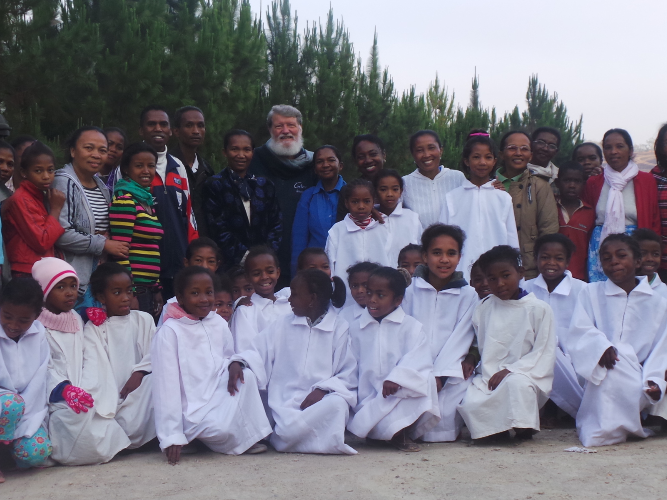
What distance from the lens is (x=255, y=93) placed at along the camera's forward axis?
12.2 meters

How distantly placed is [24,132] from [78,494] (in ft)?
18.5

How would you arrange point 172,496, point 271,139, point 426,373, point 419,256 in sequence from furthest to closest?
1. point 271,139
2. point 419,256
3. point 426,373
4. point 172,496

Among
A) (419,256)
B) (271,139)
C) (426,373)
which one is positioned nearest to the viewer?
(426,373)

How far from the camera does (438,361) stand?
487 centimetres

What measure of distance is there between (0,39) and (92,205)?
3.56 meters

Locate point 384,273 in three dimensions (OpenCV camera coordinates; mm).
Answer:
(314, 142, 4703)

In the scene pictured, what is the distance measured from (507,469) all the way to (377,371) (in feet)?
3.51

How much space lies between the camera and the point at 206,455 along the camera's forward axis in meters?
4.40

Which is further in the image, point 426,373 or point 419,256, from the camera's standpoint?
point 419,256

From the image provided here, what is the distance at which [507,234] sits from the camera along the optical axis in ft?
18.6

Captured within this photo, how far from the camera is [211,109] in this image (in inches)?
431

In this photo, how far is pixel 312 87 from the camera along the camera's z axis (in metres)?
14.5

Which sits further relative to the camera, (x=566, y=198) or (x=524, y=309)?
(x=566, y=198)

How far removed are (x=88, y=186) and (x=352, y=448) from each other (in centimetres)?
244

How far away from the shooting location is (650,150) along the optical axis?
56007 mm

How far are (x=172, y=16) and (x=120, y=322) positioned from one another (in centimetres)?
832

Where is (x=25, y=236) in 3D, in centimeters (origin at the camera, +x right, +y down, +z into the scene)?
(-188, -8, 467)

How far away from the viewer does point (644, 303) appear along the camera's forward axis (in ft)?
15.9

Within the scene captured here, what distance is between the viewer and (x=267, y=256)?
16.8 ft

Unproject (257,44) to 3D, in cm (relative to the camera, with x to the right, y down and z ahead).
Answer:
(-125, -337, 1257)

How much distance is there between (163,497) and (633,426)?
2.72 meters

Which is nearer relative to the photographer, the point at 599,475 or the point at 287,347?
the point at 599,475
